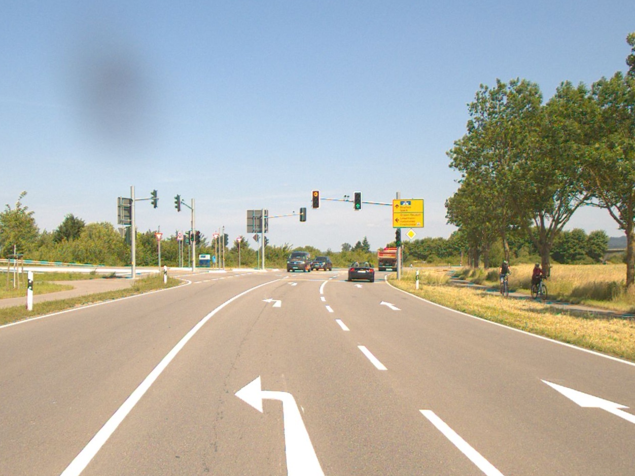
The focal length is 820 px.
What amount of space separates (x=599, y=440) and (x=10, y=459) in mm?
4868

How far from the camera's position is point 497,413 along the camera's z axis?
8282mm

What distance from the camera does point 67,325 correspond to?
56.7 ft

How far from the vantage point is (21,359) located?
11.6 m

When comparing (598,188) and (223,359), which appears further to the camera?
(598,188)

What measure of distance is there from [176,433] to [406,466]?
2.07 metres

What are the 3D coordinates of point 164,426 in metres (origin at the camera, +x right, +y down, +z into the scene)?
(-1.39, 1.64, 7.34)

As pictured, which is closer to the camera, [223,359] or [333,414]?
[333,414]

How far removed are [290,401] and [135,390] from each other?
1.79m

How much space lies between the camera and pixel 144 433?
22.9ft

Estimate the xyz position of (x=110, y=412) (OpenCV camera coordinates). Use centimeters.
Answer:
(-202, 163, 785)

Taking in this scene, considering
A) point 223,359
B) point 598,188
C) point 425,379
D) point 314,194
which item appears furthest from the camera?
point 314,194

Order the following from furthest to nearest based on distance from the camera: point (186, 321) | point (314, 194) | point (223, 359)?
point (314, 194) > point (186, 321) > point (223, 359)

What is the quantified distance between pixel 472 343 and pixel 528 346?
1.00 metres

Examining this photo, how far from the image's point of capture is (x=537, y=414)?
8.32m

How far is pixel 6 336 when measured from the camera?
1490cm

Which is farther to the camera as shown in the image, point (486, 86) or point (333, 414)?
point (486, 86)

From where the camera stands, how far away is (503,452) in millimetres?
6664

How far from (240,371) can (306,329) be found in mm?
6675

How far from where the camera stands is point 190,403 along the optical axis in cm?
848

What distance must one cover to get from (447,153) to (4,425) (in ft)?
199

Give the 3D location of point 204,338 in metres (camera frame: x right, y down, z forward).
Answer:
(-2.09, 1.78, 15.03)

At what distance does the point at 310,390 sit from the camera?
957 cm
